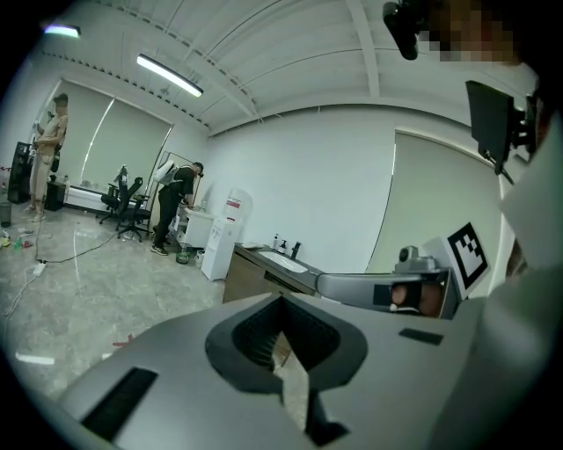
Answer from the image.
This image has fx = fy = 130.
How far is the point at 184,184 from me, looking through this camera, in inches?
It's roughly 71.1 inches from the lens.
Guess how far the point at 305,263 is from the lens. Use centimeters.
It's roughly 129.4 centimeters from the lens.
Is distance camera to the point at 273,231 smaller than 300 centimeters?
yes
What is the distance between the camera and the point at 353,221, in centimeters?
Maybe 113.2 centimeters.
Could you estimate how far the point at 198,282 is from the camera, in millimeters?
Roughly 1525 millimeters.
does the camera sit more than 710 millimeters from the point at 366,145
yes
